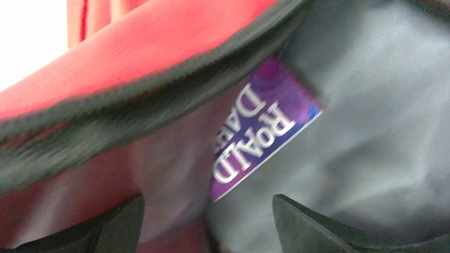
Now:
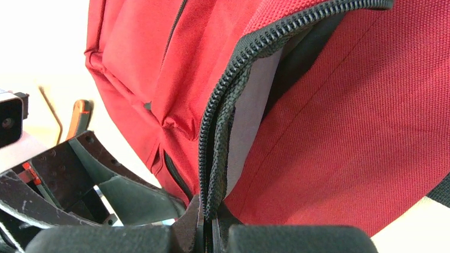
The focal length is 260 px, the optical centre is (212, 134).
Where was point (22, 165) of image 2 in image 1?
out of view
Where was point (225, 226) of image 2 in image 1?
on the gripper
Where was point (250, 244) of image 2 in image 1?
on the gripper
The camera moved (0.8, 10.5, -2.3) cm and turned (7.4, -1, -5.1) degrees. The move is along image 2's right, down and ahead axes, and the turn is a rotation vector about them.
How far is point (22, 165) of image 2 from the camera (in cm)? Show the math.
In image 1: out of view, so can't triangulate
Depth ≈ 19.2 cm
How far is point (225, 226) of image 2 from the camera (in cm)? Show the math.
In image 1: it moves with the camera, so can't triangulate
Depth ≈ 9.0 cm
